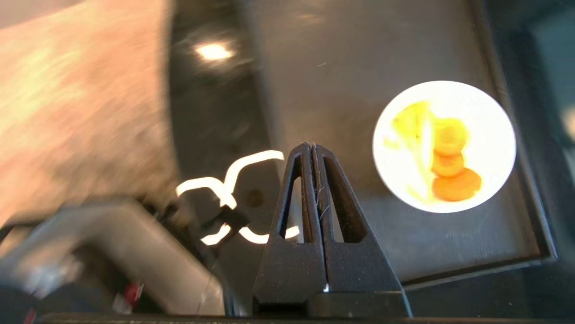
Let's figure out how wide the dish at (489,113) is. I need it in millimetres. Number only. Not visible? Then just say 'absent'.
127
Find the tray and give the pixel. Not visible? Then just say 'absent'.
(360,40)
